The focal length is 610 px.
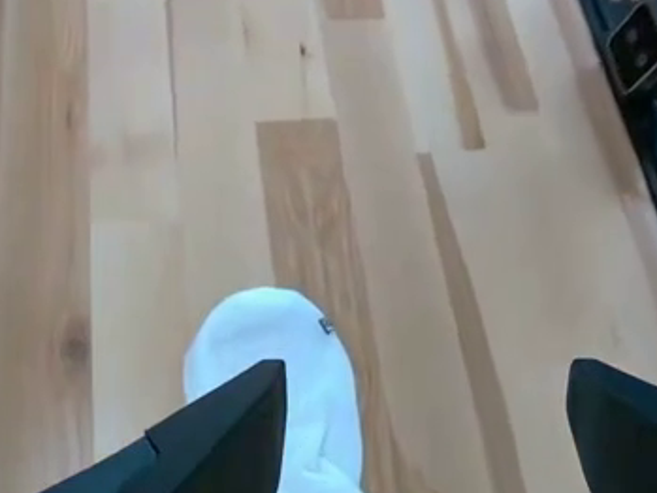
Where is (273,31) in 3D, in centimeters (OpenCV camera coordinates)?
(-3.2, -12.9, 37.9)

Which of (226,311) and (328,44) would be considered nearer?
(226,311)

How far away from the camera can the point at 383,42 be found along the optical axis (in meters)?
0.39

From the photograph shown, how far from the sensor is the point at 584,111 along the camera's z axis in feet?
1.27

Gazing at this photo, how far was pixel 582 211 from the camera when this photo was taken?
353mm

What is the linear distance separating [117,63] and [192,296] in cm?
14.6

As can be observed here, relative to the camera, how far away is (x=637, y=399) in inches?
3.25

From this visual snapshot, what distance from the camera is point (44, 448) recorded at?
0.864 feet

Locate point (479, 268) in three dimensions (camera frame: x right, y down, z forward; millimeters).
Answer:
(82, 12, 328)

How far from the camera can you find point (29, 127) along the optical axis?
1.079ft

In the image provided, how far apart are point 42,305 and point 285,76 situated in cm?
18.3

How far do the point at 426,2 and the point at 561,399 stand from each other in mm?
266

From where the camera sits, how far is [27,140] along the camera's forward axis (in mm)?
326

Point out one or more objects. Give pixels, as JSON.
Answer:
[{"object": "white sock", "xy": [296, 403]}]

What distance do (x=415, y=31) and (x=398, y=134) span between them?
8.2 centimetres

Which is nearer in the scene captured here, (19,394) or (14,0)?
(19,394)

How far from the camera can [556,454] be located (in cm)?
29.0
